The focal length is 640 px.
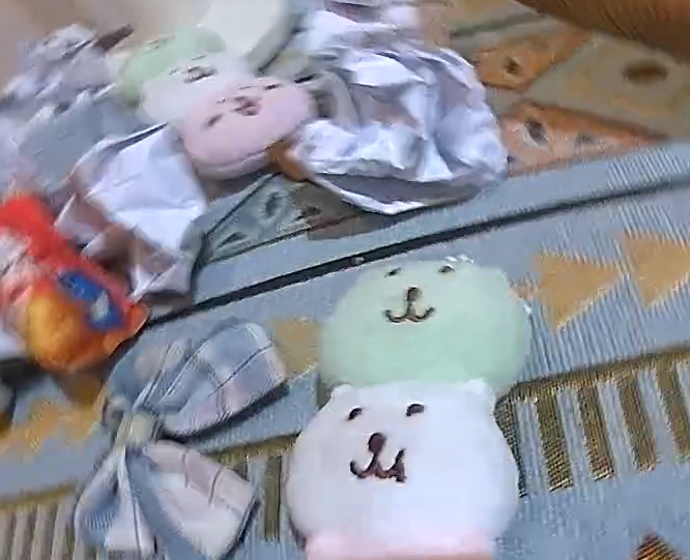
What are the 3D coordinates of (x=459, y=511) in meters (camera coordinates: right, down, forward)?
(0.021, 0.041, 0.108)

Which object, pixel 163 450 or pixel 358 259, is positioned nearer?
pixel 163 450

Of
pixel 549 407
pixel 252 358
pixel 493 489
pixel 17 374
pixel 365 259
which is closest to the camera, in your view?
pixel 493 489

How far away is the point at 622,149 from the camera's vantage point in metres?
0.196

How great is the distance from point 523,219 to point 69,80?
0.275 meters

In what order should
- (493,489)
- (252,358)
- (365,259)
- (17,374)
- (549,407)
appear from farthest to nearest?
(17,374) > (365,259) > (252,358) > (549,407) > (493,489)

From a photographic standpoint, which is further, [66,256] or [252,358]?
[66,256]

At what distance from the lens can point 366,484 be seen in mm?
113

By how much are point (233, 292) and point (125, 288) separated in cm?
4.6

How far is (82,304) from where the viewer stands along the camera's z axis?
19.7 centimetres

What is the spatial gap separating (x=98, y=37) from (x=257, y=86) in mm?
258

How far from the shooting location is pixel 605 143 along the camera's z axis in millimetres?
200

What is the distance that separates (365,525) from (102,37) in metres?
0.435

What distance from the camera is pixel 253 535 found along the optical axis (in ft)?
0.502

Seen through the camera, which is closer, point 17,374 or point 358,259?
point 358,259

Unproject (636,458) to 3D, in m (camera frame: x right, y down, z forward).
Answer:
(0.067, 0.038, 0.131)

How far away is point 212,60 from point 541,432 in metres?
0.205

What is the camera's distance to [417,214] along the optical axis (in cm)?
20.6

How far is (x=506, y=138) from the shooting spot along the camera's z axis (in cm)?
21.7

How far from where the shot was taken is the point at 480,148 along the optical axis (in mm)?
191

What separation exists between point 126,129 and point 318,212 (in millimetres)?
88

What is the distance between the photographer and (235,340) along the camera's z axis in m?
0.178

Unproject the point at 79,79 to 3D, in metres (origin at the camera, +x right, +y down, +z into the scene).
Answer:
(-0.151, -0.123, 0.336)
